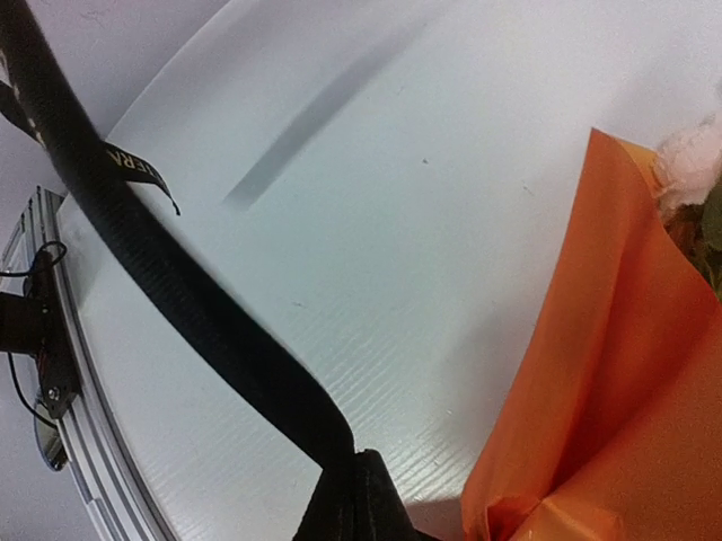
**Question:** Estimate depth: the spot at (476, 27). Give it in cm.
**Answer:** 24 cm

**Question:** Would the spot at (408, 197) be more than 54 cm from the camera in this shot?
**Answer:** no

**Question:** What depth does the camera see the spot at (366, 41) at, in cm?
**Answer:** 27 cm

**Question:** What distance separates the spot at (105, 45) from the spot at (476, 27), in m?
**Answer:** 0.39 m

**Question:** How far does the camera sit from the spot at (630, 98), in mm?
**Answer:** 186 mm

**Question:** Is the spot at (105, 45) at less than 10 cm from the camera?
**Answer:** no

